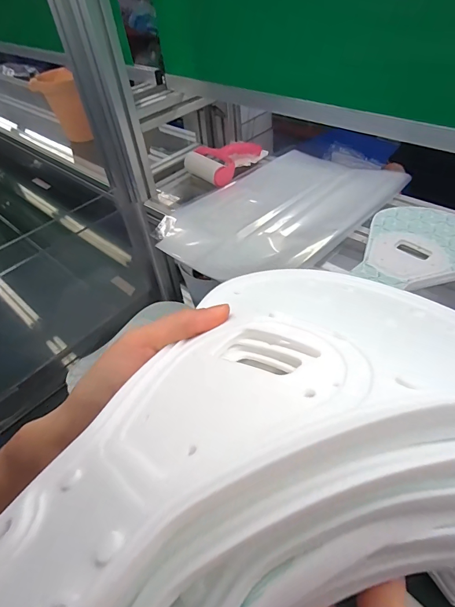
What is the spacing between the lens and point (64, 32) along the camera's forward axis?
549mm

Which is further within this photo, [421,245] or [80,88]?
[80,88]

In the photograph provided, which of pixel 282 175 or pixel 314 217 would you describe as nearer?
pixel 314 217

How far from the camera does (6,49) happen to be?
128.8 cm

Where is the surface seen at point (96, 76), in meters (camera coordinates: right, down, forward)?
(-0.207, -0.359, 0.562)

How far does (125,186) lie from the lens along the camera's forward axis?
706 mm

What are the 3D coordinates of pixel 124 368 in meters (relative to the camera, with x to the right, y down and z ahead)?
(-0.053, 0.033, 0.182)

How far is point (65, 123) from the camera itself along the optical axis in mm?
913

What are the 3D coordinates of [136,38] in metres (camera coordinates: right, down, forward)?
(-0.282, -0.818, 1.095)

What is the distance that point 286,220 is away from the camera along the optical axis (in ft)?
1.98

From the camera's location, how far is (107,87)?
0.56 meters

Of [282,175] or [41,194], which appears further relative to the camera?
[41,194]

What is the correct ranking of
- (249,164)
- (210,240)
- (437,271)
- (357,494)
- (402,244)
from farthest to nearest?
(249,164) > (210,240) > (402,244) > (437,271) > (357,494)

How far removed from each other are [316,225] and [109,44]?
41.0cm

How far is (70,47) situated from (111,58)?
0.09 m

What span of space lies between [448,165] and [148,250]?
37.00 inches

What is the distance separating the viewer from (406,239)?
21.16 inches

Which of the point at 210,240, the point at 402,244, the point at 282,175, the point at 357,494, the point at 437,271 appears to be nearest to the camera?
the point at 357,494

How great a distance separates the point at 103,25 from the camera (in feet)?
1.66

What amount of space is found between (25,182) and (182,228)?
238.7 centimetres

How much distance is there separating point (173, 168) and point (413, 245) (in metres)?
0.51

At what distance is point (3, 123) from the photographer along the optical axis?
84.44 inches

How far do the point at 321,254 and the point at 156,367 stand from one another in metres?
0.41
